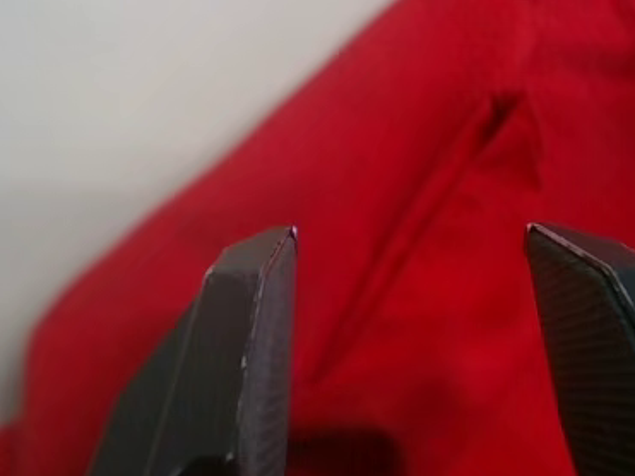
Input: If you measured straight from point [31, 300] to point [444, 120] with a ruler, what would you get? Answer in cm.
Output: 9.9 cm.
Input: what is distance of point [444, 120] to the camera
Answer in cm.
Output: 16.1 cm.
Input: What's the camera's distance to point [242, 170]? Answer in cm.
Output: 14.1 cm.
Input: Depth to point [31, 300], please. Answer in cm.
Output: 11.2 cm.
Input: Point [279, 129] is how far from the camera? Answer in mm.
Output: 152 mm.
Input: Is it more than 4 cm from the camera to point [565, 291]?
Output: Yes.
